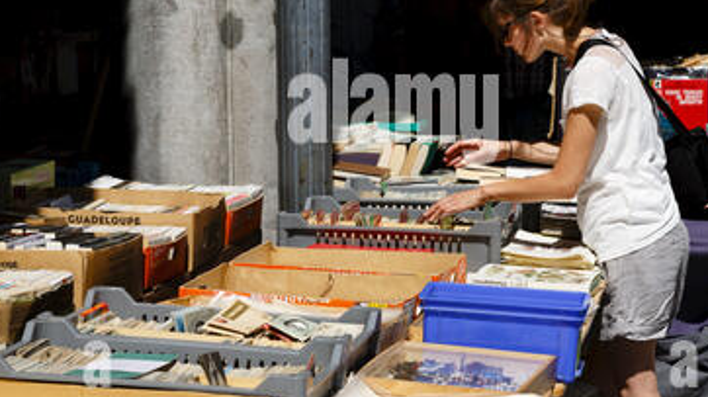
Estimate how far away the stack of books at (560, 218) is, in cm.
482.0
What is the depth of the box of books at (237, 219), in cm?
463.3
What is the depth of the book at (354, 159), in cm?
579.7
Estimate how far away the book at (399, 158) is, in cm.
571.5
